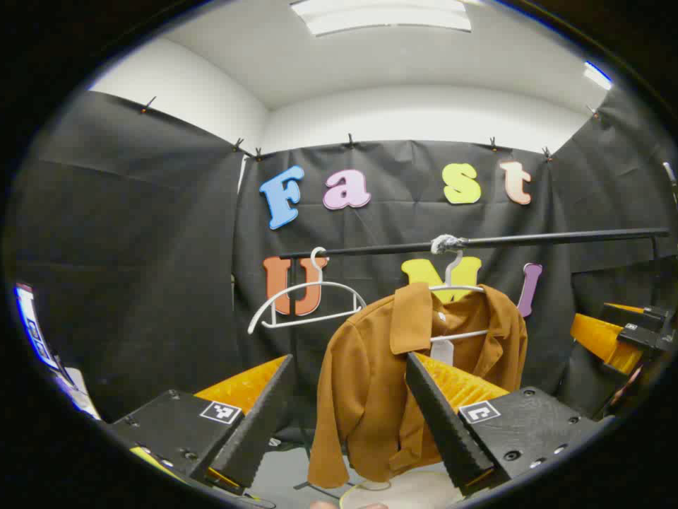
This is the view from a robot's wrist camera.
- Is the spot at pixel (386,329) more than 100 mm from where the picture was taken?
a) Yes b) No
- a
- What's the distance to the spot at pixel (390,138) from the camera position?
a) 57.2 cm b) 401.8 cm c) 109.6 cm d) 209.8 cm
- c
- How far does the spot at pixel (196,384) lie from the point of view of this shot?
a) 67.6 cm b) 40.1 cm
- a
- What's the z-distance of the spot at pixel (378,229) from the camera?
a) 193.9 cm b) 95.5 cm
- b
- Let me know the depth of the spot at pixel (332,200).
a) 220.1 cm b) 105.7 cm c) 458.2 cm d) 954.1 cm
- b
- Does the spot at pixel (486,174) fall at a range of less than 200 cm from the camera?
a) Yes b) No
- a
